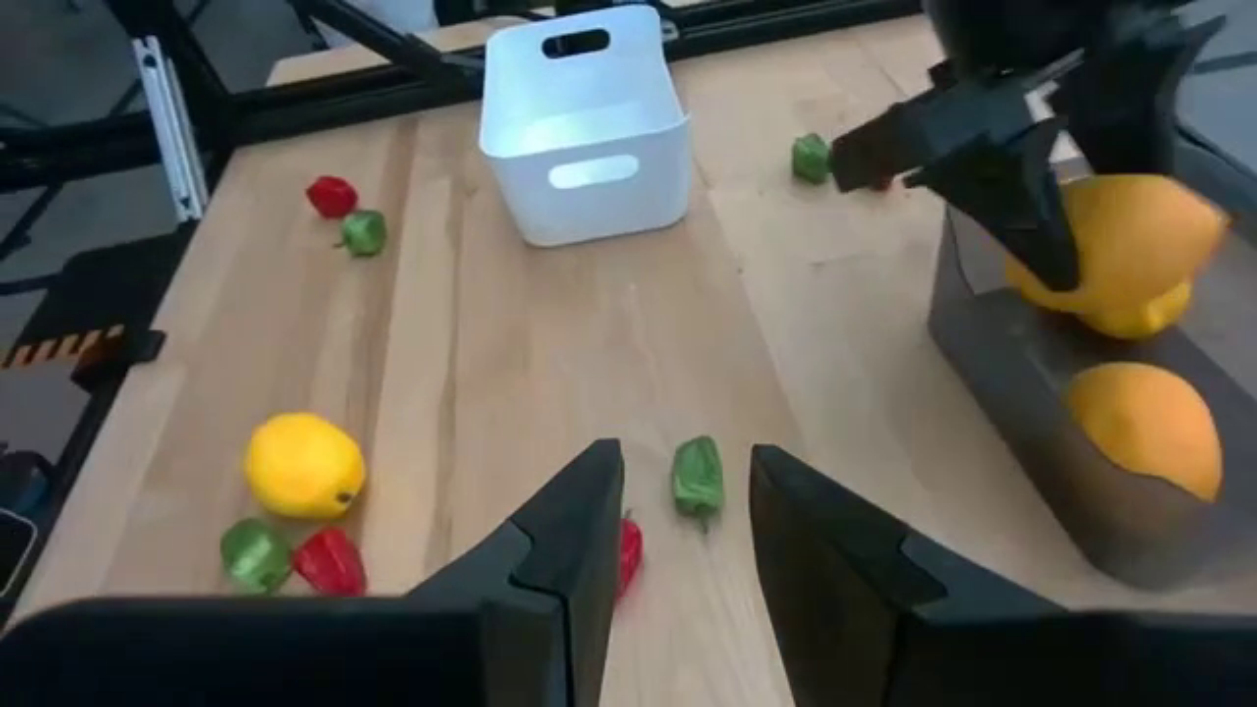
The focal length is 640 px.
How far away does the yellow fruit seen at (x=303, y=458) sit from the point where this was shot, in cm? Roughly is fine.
31 cm.
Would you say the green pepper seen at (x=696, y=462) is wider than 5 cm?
Nope.
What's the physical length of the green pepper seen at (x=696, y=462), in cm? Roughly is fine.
4 cm.
